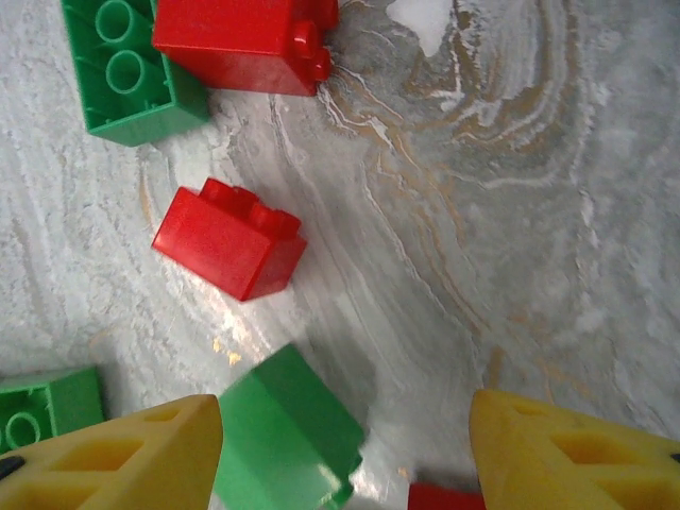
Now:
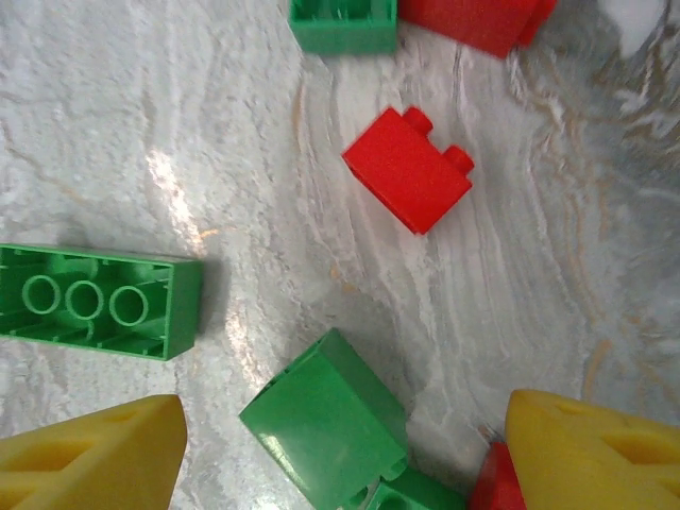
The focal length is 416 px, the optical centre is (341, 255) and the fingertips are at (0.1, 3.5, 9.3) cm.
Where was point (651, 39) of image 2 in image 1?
[449, 31]
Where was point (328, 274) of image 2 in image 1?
[212, 348]
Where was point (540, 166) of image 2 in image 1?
[379, 188]
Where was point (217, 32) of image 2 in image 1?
[60, 148]
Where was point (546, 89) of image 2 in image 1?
[363, 111]
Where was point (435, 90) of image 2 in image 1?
[260, 144]
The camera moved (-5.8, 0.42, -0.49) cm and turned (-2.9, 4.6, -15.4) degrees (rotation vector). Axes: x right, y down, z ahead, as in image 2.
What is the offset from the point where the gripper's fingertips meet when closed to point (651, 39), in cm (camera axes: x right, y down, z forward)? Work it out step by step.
Match in image 1: (449, 31)
Lens distortion: small
Without the rotation = (449, 31) rotated by (2.9, -4.6, 15.4) degrees = (475, 42)
Shift in x = 475 - 651 = -176 px
Pixels from centre = 475 - 341 = 134 px
Depth = (focal length · move right - pixels from centre · move ahead) / shift = (416 · (-5.8) - 134 · (-0.49)) / (-176) = (-2412.8 - (-65.66)) / (-176) = -2347.14 / (-176) = 13.3 cm
Right of the camera = (x - centre x) · depth / focal length = (651 - 341) · 13.3 / 416 = 9.9 cm
Down from the camera = (y - centre y) · depth / focal length = (39 - 255) · 13.3 / 416 = -6.9 cm
Offset = (right, down, depth) - fingertips = (9.9, -6.9, 13.3) - (0.1, 3.5, 9.3) = (9.8, -10.4, 4.0) cm
Between the fingers? no
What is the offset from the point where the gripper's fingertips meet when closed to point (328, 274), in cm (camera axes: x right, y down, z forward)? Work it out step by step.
Match in image 1: (212, 348)
Lens distortion: small
Without the rotation = (212, 348) rotated by (2.9, -4.6, 15.4) degrees = (158, 286)
Shift in x = 158 - 328 = -170 px
Pixels from centre = 158 - 341 = -183 px
Depth = (focal length · move right - pixels from centre · move ahead) / shift = (416 · (-5.8) - (-183) · (-0.49)) / (-170) = (-2412.8 - 89.67) / (-170) = -2502.47 / (-170) = 14.7 cm
Right of the camera = (x - centre x) · depth / focal length = (328 - 341) · 14.7 / 416 = -0.5 cm
Down from the camera = (y - centre y) · depth / focal length = (274 - 255) · 14.7 / 416 = 0.7 cm
Offset = (right, down, depth) - fingertips = (-0.5, 0.7, 14.7) - (0.1, 3.5, 9.3) = (-0.6, -2.8, 5.4) cm
Between the fingers? no
